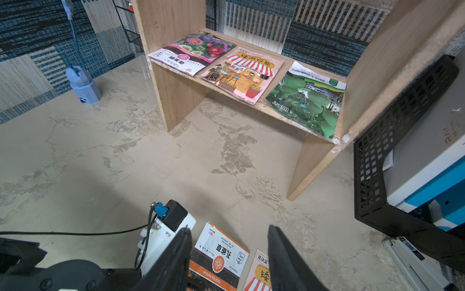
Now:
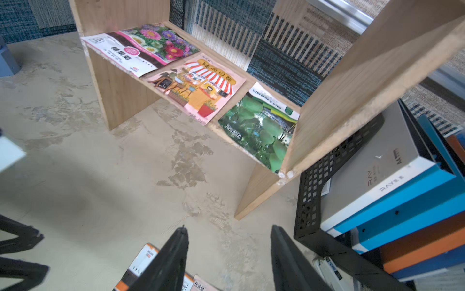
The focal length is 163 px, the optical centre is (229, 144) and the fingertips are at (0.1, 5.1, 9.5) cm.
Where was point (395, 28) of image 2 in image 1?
out of view
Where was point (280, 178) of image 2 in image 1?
[334, 145]
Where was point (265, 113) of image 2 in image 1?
[309, 87]
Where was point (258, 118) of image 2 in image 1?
[302, 92]
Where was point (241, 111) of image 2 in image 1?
[284, 88]
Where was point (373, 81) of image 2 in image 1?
[433, 15]
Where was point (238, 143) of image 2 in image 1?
[286, 117]
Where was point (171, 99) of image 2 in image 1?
[221, 88]
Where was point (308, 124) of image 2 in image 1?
[358, 87]
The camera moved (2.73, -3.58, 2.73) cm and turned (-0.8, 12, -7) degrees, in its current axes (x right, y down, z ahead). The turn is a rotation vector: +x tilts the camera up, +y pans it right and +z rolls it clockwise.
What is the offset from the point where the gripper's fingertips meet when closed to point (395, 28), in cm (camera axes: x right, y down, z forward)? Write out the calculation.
In image 1: out of view, so can't triangulate
Depth ≈ 18.0 cm
Right of the camera ≈ 18.4 cm
Down from the camera ≈ -11.9 cm
Offset = (right, down, depth) - fingertips = (18.4, -11.9, 18.0) - (0.1, 5.1, 9.5) = (18.3, -17.0, 8.5) cm
Between the fingers? no
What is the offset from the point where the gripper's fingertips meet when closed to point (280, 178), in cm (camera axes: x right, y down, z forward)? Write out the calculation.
In image 1: (334, 145)
Lens distortion: small, but non-square pixels can throw off triangulation
Depth ≈ 26.2 cm
Right of the camera ≈ 8.1 cm
Down from the camera ≈ 5.1 cm
Offset = (right, down, depth) - fingertips = (8.1, 5.1, 26.2) - (0.1, 5.1, 9.5) = (8.0, 0.0, 16.7) cm
Between the fingers? no
